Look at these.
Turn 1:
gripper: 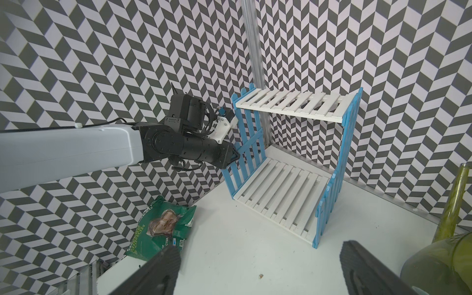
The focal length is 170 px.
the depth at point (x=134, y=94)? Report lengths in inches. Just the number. 17.5
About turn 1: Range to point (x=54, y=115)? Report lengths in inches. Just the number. 14.4
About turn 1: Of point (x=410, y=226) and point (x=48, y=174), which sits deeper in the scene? point (x=410, y=226)
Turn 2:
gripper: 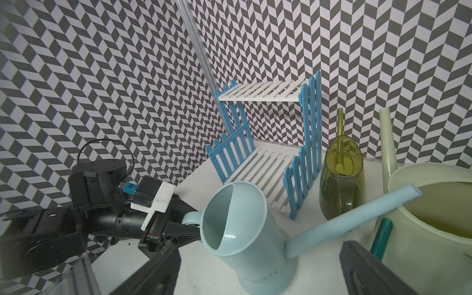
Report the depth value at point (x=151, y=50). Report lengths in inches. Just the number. 24.1
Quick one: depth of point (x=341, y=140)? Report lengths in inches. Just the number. 15.6
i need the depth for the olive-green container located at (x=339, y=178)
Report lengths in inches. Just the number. 13.3
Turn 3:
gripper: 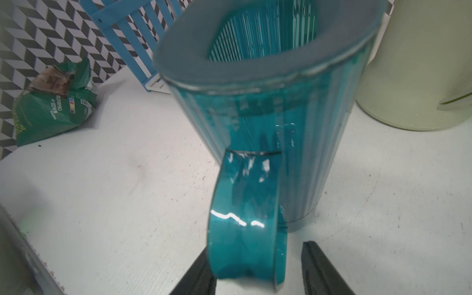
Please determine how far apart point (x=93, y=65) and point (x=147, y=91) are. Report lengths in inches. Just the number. 10.9
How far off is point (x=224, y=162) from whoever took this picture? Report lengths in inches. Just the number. 2.7
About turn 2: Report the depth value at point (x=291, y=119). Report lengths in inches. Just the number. 24.9
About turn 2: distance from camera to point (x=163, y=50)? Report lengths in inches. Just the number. 25.3
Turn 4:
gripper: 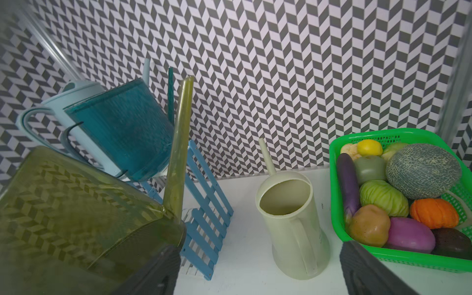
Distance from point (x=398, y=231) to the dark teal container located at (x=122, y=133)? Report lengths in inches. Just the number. 23.3
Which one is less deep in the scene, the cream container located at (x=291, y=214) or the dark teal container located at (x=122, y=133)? cream container
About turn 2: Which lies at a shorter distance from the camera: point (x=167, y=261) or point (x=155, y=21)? point (x=167, y=261)
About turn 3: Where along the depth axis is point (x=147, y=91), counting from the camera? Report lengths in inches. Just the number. 15.6
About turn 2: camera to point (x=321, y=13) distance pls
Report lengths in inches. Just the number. 16.2
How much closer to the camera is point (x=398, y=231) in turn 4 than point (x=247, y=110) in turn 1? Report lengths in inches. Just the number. 7.5
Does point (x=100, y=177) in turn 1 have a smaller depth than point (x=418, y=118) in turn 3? no
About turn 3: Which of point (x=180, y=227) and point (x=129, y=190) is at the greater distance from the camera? point (x=129, y=190)
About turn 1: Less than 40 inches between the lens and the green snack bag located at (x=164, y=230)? yes
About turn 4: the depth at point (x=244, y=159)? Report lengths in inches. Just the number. 27.6
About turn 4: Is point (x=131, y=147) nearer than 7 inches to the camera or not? no
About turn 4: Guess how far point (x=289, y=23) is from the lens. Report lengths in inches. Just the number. 16.4
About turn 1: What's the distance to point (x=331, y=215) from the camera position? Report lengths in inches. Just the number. 18.4
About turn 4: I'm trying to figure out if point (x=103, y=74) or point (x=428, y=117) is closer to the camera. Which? point (x=428, y=117)
